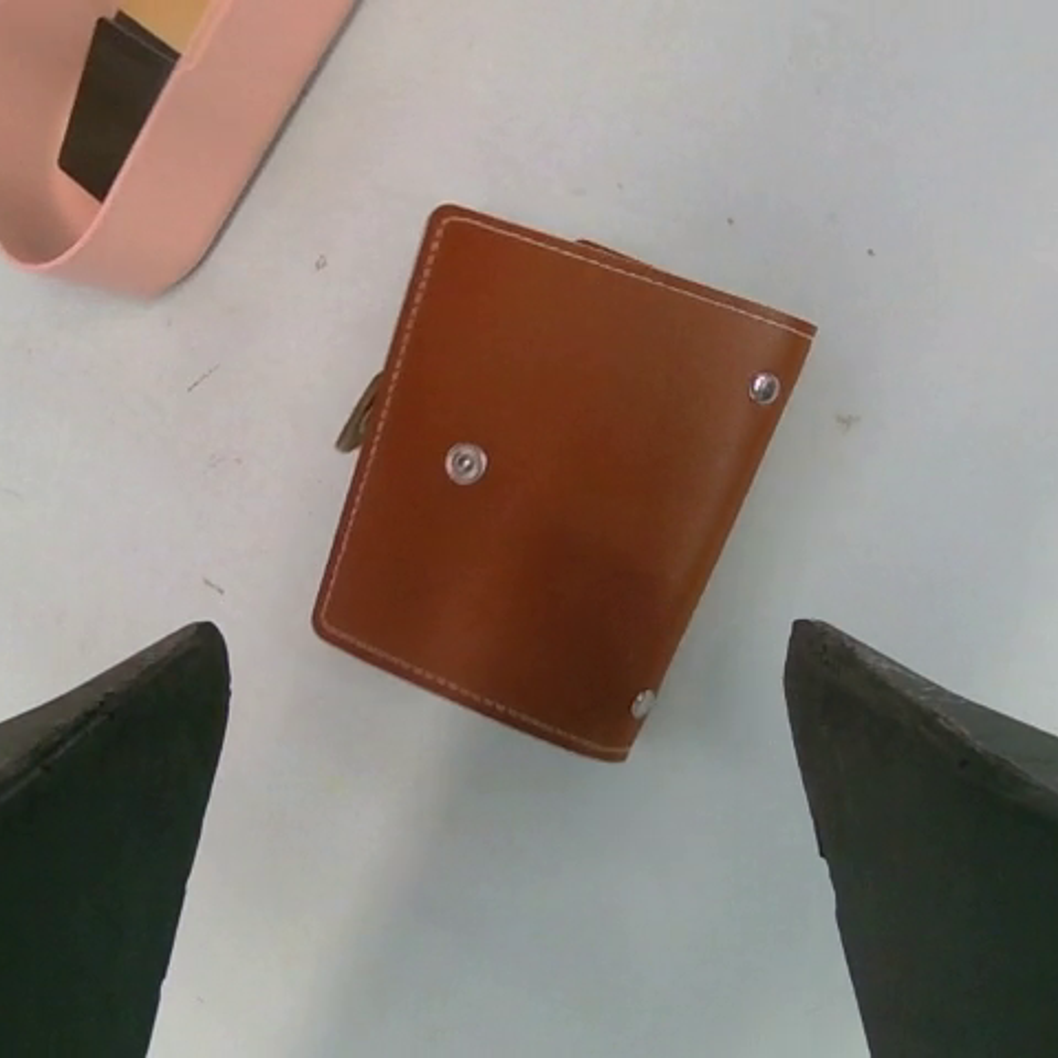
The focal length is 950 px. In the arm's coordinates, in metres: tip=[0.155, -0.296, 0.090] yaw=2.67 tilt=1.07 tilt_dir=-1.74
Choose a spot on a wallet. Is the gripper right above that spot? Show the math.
Wallet: pixel (503, 640)
Where the gripper would land: (652, 643)
Error right in the image ≈ -0.032 m
Error up in the image ≈ 0.001 m
Image right, in the arm's axes = (cos(yaw), sin(yaw)) = (cos(2.67), sin(2.67)) = (-0.891, 0.454)
Image up, in the arm's axes = (-sin(yaw), cos(yaw)) = (-0.454, -0.891)
Move = error right × image right + error up × image up = -0.032 × (-0.891, 0.454) + 0.001 × (-0.454, -0.891) = (0.028, -0.015) m
Goal = tip + move = (0.155, -0.296) + (0.028, -0.015) = (0.183, -0.311) m
Distance to move = √(0.028² + (-0.015)²) = 0.032 m
Lined up (within 0.02 m)? 0.032 ≥ 0.02, so no
